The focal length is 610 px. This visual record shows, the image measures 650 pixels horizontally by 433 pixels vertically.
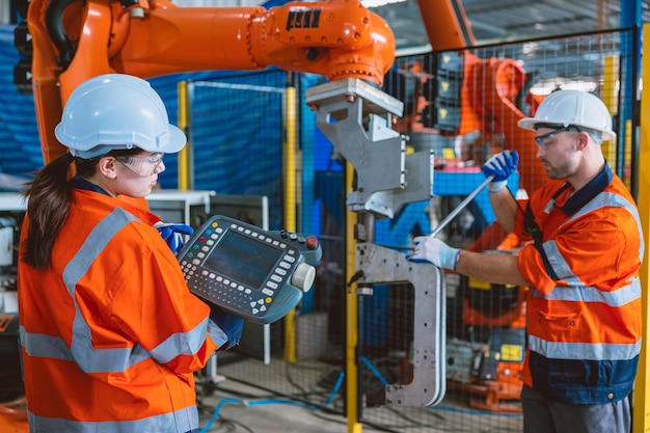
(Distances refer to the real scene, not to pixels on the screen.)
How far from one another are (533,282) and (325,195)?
4.20 m

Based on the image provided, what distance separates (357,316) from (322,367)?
7.44ft

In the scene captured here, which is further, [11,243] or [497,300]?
[497,300]

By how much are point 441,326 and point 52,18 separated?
2417 mm

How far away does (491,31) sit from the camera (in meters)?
15.6

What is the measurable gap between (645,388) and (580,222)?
996mm

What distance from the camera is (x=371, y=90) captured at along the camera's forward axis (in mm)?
2922

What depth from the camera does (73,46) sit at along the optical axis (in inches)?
123

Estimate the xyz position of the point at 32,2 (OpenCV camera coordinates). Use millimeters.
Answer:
(-1479, -1082, 3102)

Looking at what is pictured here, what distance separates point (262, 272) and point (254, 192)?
464 centimetres

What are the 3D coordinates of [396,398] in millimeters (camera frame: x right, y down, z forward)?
(333, 851, 2871)

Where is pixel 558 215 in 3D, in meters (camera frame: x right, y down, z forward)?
(1.11, 0.00, 2.92)

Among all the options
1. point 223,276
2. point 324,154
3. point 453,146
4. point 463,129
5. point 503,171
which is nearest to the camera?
point 223,276

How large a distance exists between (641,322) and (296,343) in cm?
390

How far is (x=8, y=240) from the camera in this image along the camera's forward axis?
3.70 m

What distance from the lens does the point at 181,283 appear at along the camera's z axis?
1800mm

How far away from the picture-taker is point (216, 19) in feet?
10.2

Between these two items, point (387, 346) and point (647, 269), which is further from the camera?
point (387, 346)

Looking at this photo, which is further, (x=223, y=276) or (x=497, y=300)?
(x=497, y=300)

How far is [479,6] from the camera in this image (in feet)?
44.3

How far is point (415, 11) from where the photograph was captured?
1347cm

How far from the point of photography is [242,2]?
686 centimetres

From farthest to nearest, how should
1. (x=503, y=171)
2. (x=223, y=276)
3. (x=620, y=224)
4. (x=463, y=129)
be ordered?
1. (x=463, y=129)
2. (x=503, y=171)
3. (x=620, y=224)
4. (x=223, y=276)
